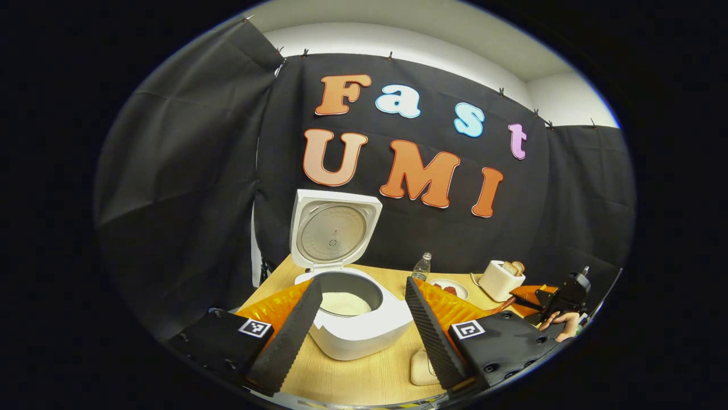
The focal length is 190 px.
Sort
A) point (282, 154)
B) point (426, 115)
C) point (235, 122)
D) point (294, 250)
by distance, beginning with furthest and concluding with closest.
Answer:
point (282, 154) > point (426, 115) > point (235, 122) > point (294, 250)

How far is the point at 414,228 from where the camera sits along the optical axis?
89.6 cm

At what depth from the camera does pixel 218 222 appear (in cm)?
64.9

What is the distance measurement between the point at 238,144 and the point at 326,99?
53.1 cm

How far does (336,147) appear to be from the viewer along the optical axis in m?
0.854

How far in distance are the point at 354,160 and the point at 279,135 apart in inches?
18.02

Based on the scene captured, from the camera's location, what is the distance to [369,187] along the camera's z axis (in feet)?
2.882

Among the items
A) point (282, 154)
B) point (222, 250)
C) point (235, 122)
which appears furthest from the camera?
point (282, 154)

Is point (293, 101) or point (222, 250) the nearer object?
point (222, 250)

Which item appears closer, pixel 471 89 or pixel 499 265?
pixel 499 265

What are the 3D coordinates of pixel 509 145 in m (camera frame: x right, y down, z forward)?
(0.886, -0.429, 0.766)

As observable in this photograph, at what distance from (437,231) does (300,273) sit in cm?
70.8

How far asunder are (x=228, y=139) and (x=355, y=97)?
0.681 meters

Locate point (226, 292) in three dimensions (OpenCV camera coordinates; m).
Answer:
(-0.754, 0.528, 0.687)

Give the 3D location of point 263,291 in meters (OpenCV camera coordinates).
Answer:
(-0.349, 0.331, 0.508)

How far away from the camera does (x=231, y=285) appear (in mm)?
750

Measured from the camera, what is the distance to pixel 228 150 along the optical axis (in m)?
0.631

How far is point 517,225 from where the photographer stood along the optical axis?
84.3 cm

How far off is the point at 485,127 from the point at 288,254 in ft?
4.772

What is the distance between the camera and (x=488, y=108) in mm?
737

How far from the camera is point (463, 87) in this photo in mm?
727

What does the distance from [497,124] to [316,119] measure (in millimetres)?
1052

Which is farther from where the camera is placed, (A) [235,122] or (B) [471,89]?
(B) [471,89]
